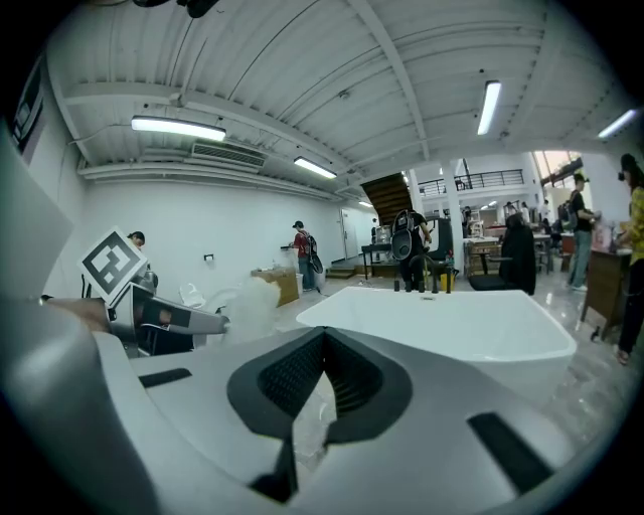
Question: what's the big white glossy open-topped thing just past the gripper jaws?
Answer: a bathtub

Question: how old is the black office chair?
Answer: can't tell from a photo

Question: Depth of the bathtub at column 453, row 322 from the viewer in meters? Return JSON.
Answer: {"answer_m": 0.79}

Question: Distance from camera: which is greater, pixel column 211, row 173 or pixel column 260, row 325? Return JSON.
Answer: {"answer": "pixel column 211, row 173"}

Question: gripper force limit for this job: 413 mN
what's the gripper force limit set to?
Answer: 413 mN

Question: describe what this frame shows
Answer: A fisheye view over a gripper's jaws shows a white tub in a large workshop-like room, with several people, chairs and desks in the background.

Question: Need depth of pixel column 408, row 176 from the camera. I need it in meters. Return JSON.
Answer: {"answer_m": 3.55}

